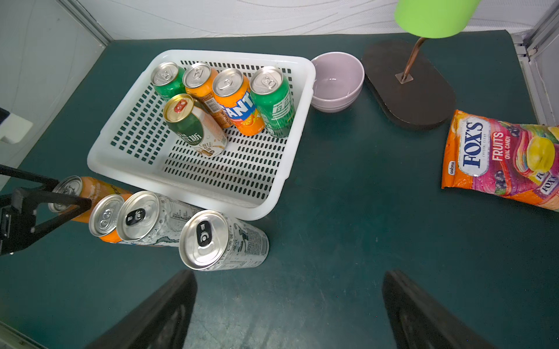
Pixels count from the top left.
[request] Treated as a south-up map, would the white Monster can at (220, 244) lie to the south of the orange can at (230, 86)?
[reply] No
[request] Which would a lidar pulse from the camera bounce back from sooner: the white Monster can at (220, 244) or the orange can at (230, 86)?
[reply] The white Monster can
